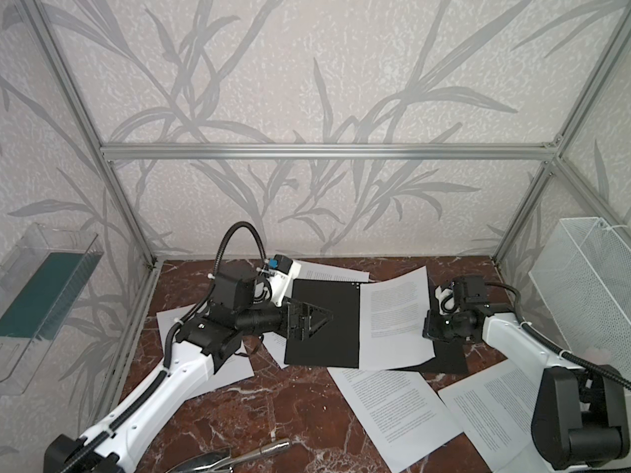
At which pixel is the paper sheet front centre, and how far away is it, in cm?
(406, 418), 89.8 cm
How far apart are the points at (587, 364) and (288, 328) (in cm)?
44.2
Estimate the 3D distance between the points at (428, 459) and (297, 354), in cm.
40.5
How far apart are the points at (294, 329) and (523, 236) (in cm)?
89.9
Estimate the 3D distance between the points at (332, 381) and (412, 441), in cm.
23.6
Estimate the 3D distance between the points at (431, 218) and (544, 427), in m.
0.796
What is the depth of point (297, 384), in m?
0.953
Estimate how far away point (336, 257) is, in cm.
125.8
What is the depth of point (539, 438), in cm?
50.3
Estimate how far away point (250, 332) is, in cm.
64.7
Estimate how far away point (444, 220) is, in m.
1.181
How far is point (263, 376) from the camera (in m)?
0.967
